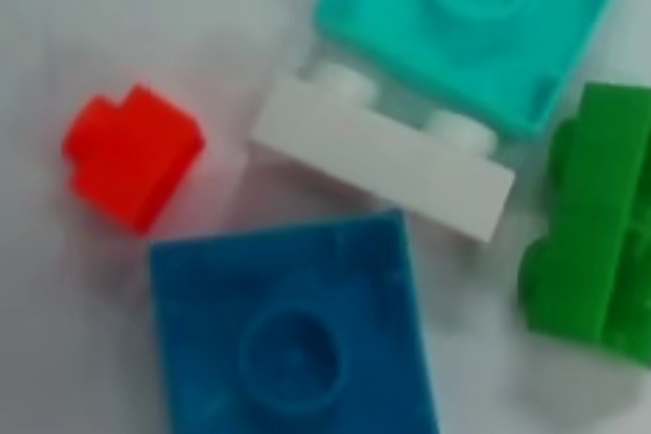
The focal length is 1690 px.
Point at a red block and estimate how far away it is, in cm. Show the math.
Pixel: (132, 148)
Opposite edges: (91, 205), (162, 98)
Size in the image = √((162 - 91)² + (205 - 98)²) = 128 px
True size ≈ 1.6 cm
Distance = focal length · true size / size in the image = 1690 · 1.6 / 128 = 21.1 cm
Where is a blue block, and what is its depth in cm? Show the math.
Pixel: (293, 354)
Opposite edges: (164, 378), (420, 340)
Size in the image = √((420 - 164)² + (378 - 340)²) = 259 px
True size ≈ 3.1 cm
Distance = focal length · true size / size in the image = 1690 · 3.1 / 259 = 20.2 cm
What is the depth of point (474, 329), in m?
0.213
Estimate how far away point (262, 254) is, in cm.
20.7
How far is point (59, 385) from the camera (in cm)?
21.7
